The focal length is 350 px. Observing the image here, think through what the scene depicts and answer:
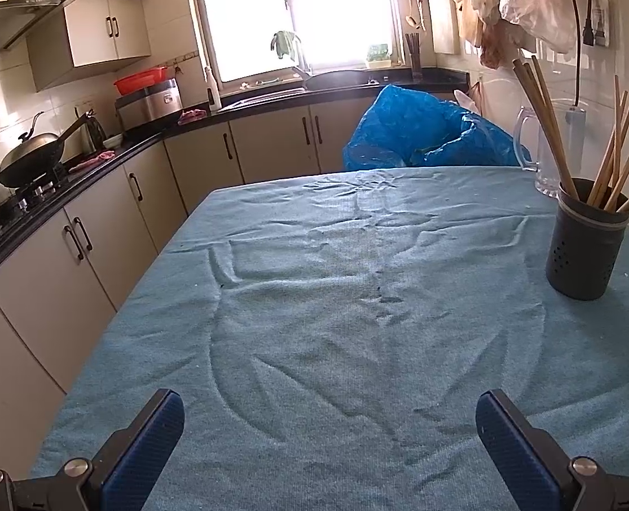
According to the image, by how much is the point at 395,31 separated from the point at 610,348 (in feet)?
6.64

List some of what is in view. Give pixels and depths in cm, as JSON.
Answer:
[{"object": "blue tablecloth", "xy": [334, 309], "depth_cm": 31.8}, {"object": "blue plastic bag", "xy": [425, 132], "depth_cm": 83.1}, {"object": "dark perforated utensil holder", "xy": [586, 247], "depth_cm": 24.3}]

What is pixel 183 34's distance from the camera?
1.70 meters

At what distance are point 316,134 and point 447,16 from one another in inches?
33.57

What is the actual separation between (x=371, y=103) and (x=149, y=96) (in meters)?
1.02

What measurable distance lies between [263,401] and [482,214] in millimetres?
366

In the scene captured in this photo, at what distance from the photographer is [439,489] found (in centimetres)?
16.1

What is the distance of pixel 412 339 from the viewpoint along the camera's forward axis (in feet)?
0.89

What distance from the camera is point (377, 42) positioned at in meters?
1.75

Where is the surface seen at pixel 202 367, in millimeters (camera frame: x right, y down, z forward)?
(-98, 95, 279)

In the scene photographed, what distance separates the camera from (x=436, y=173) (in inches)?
22.65

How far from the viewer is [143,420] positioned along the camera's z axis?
3.29 inches

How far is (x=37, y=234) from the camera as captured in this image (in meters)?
0.78

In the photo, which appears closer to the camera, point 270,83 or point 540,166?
point 540,166

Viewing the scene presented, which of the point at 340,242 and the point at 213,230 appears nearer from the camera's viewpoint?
the point at 340,242

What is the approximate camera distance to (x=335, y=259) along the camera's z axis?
0.39 m

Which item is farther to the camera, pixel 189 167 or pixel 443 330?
pixel 189 167

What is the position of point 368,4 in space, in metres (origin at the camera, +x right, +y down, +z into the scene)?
(0.287, -1.491, 1.629)
